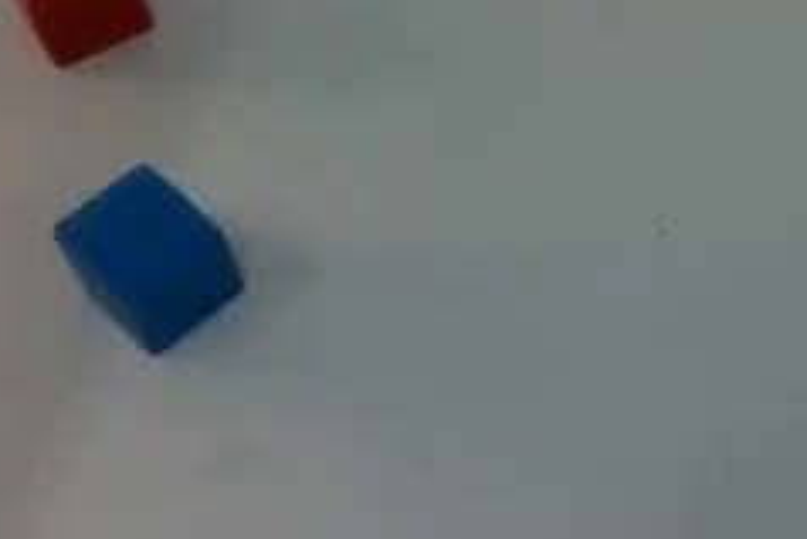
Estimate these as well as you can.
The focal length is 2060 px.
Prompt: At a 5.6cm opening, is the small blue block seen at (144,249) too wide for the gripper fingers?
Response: no

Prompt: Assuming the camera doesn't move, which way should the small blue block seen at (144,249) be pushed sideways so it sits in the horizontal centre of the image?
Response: right

